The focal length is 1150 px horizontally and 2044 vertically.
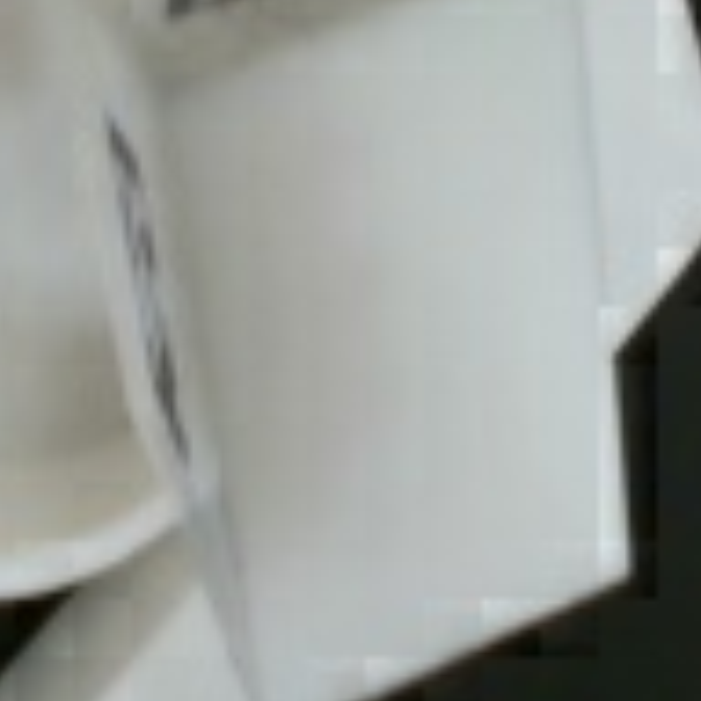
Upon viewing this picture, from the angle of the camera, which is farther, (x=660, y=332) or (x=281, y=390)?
(x=660, y=332)

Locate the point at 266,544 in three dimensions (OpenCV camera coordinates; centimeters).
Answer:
(-0.7, 0.9, 10.0)

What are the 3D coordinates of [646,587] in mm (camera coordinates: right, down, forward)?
(55, 25, 211)

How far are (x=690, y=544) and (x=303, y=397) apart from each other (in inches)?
5.22

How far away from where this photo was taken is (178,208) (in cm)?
9.4

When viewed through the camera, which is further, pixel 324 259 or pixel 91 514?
pixel 91 514

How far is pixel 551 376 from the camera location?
100 mm

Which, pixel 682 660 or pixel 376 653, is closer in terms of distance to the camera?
pixel 376 653

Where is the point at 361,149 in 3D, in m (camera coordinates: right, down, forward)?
(0.001, -0.009, 0.095)

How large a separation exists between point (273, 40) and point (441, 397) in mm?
22

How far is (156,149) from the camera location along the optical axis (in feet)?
0.320

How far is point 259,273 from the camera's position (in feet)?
0.313

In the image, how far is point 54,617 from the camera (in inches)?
7.63

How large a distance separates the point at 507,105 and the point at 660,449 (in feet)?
0.395

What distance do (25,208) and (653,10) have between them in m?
0.092

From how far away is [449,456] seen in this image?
0.100m

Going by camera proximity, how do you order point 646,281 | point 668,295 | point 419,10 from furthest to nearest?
point 668,295, point 646,281, point 419,10

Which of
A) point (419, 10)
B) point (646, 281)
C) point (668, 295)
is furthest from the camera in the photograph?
point (668, 295)

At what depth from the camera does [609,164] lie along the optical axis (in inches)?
6.43

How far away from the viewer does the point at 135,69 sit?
0.337ft

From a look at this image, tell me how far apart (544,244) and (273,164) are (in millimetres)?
23

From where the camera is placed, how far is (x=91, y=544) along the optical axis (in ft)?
0.546
